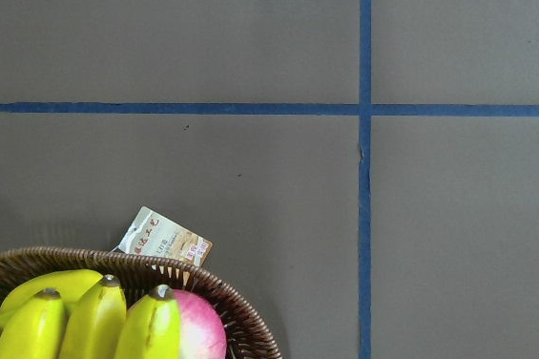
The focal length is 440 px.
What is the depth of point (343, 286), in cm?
37.8
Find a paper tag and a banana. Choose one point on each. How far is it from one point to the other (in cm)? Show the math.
Paper tag: pixel (155, 236), depth: about 38.5 cm
Banana: pixel (148, 343), depth: about 27.2 cm
Difference in the image plane: about 4.9 cm
Depth difference = 38.5 - 27.2 = 11.3 cm
Total distance = sqrt(difference in the image plane^2 + depth difference^2) = sqrt(4.9^2 + 11.3^2) = 12.3 cm
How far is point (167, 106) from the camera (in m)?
0.406
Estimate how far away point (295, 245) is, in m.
0.384
